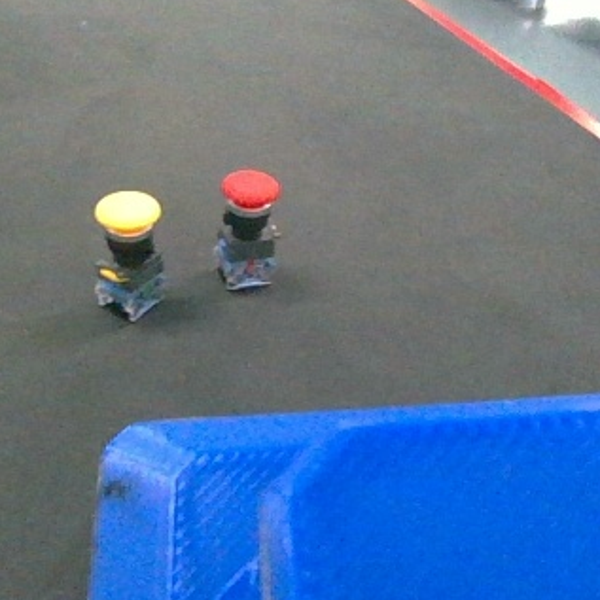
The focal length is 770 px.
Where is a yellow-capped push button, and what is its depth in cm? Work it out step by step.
Position in the image: (127, 214)
Endpoints: (95, 214), (159, 214)
Size in pixels = 159 - 95 = 64 px
Physical size: about 3.9 cm
Depth = focal length * physical size / size in pixels = 770 * 3.9 / 64 = 46.9 cm
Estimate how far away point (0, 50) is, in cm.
87.7
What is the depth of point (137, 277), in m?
0.487
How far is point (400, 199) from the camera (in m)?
0.675
